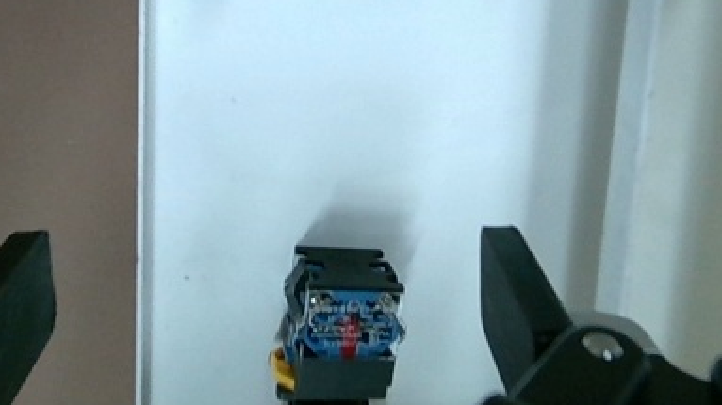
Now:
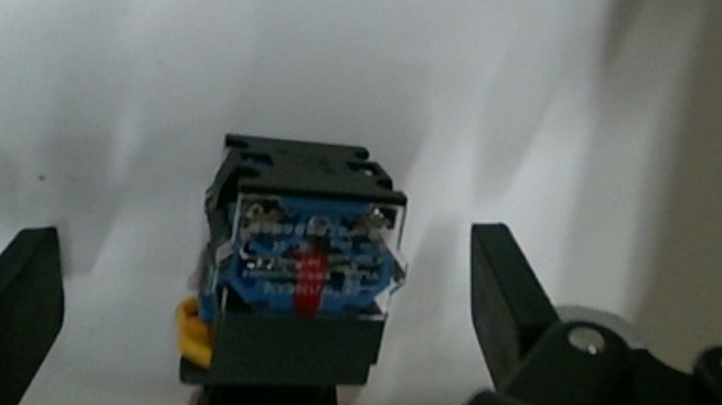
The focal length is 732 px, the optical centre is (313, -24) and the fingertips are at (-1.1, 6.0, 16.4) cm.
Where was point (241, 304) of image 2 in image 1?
[311, 353]
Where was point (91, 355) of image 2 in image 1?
[219, 383]
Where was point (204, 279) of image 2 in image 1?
[286, 336]
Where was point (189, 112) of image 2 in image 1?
[274, 238]
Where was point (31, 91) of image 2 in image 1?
[180, 227]
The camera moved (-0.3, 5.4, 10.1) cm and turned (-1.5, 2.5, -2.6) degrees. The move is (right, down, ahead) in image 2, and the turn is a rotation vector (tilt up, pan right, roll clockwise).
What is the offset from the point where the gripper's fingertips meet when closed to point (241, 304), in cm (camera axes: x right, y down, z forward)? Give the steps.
In image 1: (311, 353)
Lens distortion: small, but the parallax is too slight for a reliable depth
Estimated depth ≈ 13.4 cm
Right of the camera = (x - centre x) · depth / focal length = (241 - 313) · 13.4 / 732 = -1.3 cm
Down from the camera = (y - centre y) · depth / focal length = (304 - (-24)) · 13.4 / 732 = 6.0 cm
Offset = (right, down, depth) - fingertips = (-1.3, 6.0, 13.4) - (-1.1, 6.0, 16.4) = (-0.2, 0.0, -3.0) cm
Between the fingers? maybe
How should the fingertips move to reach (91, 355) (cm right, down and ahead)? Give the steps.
In image 1: (219, 383)
Lens distortion: small
With the camera's turn undone = (219, 383) rotated by (1.5, -2.5, 2.6) degrees = (170, 356)
Disparity in x = 170 - 91 = 79 px
Pixels from centre = 170 - 313 = -143 px
Depth = (focal length · move right - pixels from centre · move ahead) / disparity = (732 · (-0.3) - (-143) · 10.1) / 79 = (-219.6 - (-1444.3)) / 79 = 1224.7 / 79 = 15.5 cm
Right of the camera = (x - centre x) · depth / focal length = (91 - 313) · 15.5 / 732 = -4.7 cm
Down from the camera = (y - centre y) · depth / focal length = (355 - (-24)) · 15.5 / 732 = 8.0 cm
Offset = (right, down, depth) - fingertips = (-4.7, 8.0, 15.5) - (-1.1, 6.0, 16.4) = (-3.6, 2.0, -0.9) cm
Between the fingers? no
